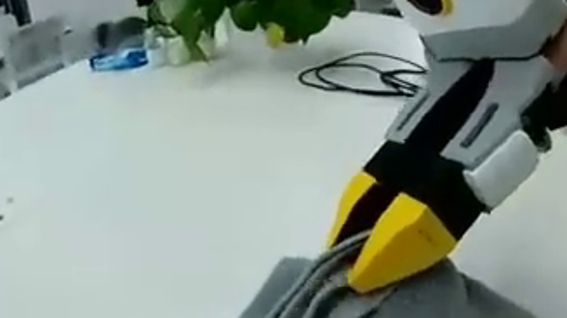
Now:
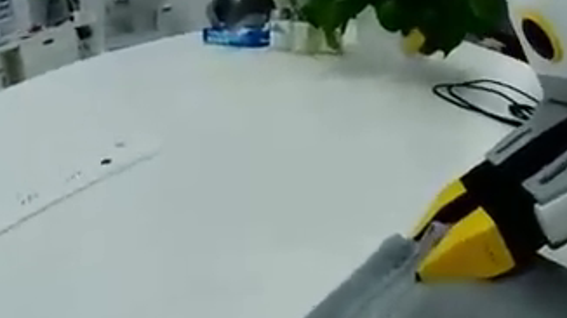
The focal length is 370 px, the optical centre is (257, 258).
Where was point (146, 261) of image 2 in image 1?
[34, 288]
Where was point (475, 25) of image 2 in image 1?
[330, 5]
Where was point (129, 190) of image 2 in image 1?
[22, 233]
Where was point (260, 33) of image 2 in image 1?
[138, 53]
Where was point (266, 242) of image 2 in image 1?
[116, 256]
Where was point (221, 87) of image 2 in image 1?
[99, 118]
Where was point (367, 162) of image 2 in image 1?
[210, 166]
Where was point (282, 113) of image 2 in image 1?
[146, 135]
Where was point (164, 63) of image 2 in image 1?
[55, 100]
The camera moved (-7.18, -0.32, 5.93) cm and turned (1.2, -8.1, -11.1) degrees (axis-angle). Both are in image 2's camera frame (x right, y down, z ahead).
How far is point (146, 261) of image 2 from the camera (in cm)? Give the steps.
In image 1: (34, 288)
Lens distortion: too large to triangulate
Depth ≈ 20.6 cm
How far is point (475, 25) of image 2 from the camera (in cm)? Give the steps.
In image 1: (330, 5)
Lens distortion: too large to triangulate
Depth ≈ 41.0 cm
